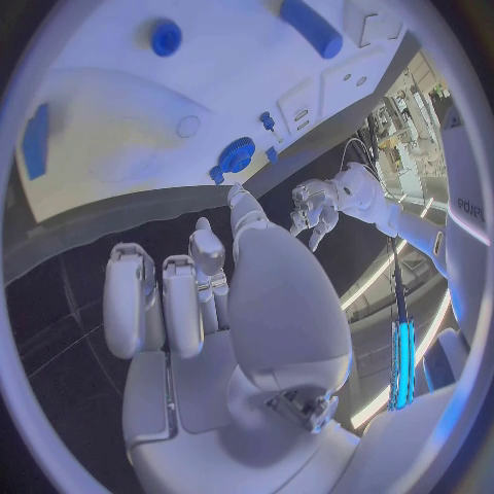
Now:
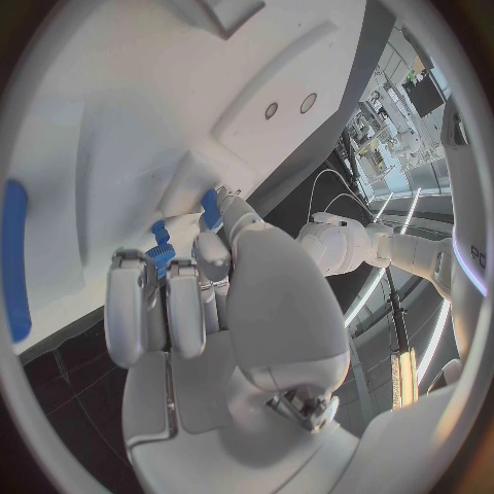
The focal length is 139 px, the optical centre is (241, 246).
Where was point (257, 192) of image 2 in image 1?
[306, 138]
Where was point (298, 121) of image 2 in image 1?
[350, 92]
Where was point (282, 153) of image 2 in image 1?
[333, 111]
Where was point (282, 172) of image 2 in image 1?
[325, 128]
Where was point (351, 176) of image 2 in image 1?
[370, 158]
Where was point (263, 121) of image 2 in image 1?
[339, 84]
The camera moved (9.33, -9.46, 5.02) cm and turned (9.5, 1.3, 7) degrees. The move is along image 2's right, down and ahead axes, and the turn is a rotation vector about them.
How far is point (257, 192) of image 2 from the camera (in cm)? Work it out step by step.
Match in image 1: (306, 138)
Lens distortion: too large to triangulate
Depth ~ 26.1 cm
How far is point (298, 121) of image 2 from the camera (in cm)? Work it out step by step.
Match in image 1: (350, 92)
Lens distortion: too large to triangulate
Depth ~ 12.3 cm
